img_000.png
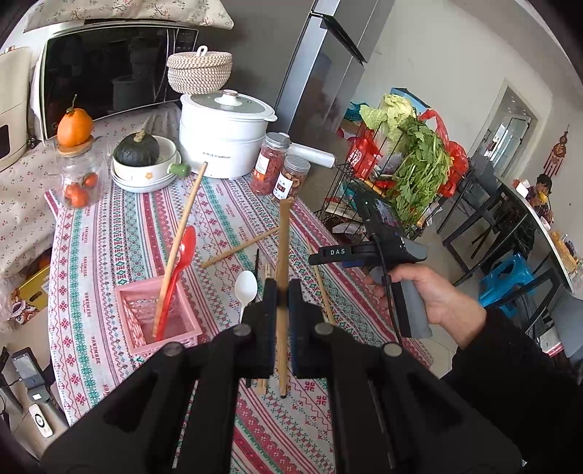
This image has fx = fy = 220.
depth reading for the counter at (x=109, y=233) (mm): 323
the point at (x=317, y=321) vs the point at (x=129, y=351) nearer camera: point at (x=317, y=321)
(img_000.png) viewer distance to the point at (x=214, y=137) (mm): 440
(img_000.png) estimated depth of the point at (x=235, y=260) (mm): 392
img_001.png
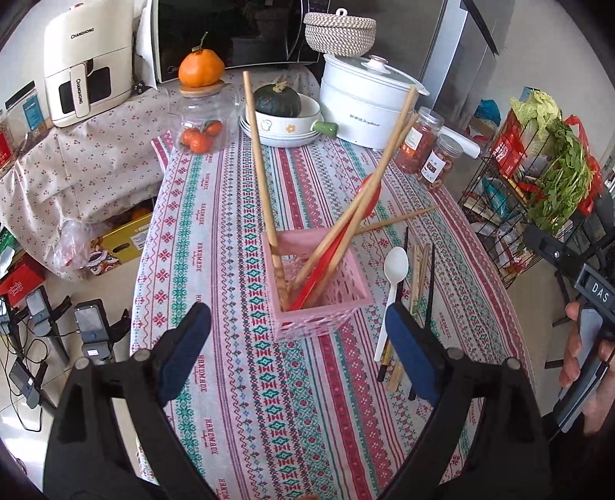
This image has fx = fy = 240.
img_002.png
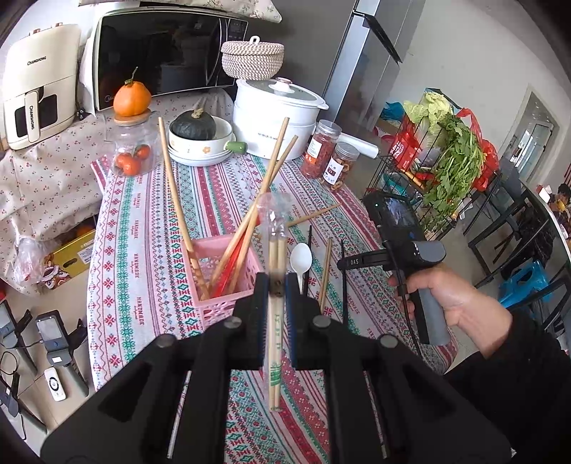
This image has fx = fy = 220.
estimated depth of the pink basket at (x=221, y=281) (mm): 243
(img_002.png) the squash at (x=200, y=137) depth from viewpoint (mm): 422
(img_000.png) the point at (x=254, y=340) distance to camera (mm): 77
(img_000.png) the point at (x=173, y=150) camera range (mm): 444
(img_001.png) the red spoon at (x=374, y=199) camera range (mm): 187
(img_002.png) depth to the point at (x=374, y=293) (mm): 353
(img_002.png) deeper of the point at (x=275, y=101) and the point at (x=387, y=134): point at (x=387, y=134)
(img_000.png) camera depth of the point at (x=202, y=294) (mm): 322
